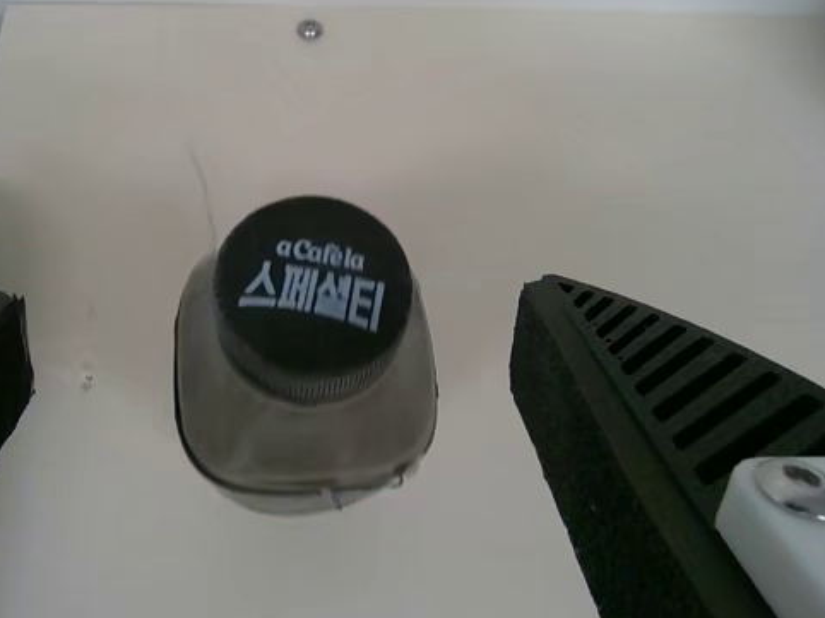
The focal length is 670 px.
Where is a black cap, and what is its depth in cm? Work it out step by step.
Location: (310, 273)
Edges: (313, 197), (313, 401)
Span in the image = 401 - 197 = 204 px
Actual span ≈ 4.0 cm
Depth = focal length × actual span / span in the image = 670 × 4.0 / 204 = 13.1 cm
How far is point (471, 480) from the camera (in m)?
0.27
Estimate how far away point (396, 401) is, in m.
0.15
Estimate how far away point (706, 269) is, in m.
0.32
